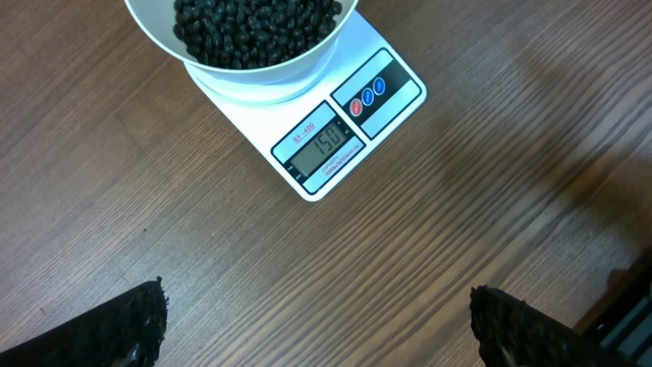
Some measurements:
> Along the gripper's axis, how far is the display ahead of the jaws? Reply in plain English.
Roughly 21.1 centimeters.
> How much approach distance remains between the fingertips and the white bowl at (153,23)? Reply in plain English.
Looks like 18.0 centimeters.
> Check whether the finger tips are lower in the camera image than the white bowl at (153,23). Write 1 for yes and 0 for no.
1.
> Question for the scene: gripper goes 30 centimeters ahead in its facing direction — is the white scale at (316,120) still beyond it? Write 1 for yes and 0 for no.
0
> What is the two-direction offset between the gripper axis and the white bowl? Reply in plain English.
Correction is 12.0 centimeters to the left and 7.2 centimeters up.
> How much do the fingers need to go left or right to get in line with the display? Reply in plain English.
Maybe 0.2 centimeters to the right.
